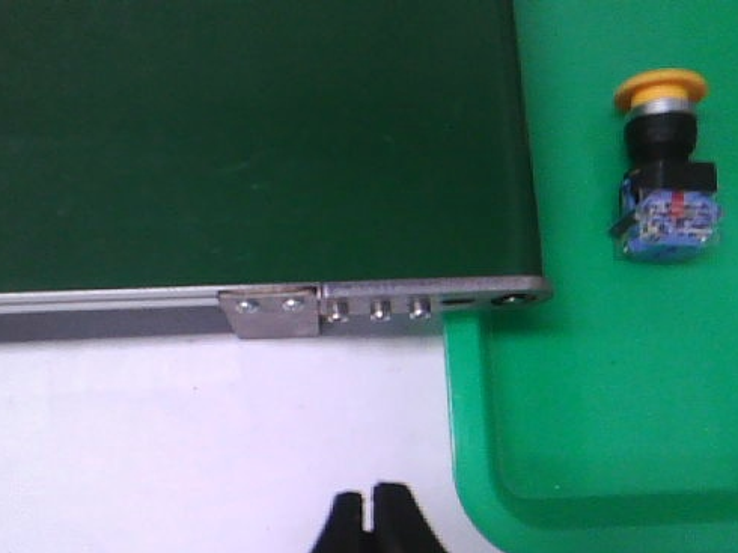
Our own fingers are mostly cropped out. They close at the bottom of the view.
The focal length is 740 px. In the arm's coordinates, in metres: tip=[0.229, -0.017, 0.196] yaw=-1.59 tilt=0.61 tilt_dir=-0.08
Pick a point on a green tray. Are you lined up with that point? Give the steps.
Green tray: pixel (657, 415)
Where the gripper would land if lowered straight down: (364, 538)
Offset right in the image: about 0.125 m
Offset up in the image: about 0.048 m
Image right, in the arm's axes = (cos(yaw), sin(yaw)) = (cos(-1.59), sin(-1.59)) = (-0.019, -1.000)
Image up, in the arm's axes = (-sin(yaw), cos(yaw)) = (1.000, -0.019)
Move = offset right * image right + offset up * image up = 0.125 * (-0.019, -1.000) + 0.048 * (1.000, -0.019) = (0.046, -0.126) m
Target = tip + move = (0.229, -0.017) + (0.046, -0.126) = (0.275, -0.143) m
Distance to move = sqrt(0.046^2 + (-0.126)^2) = 0.134 m
Lined up (within 0.02 m)? 0.134 >= 0.02, so no
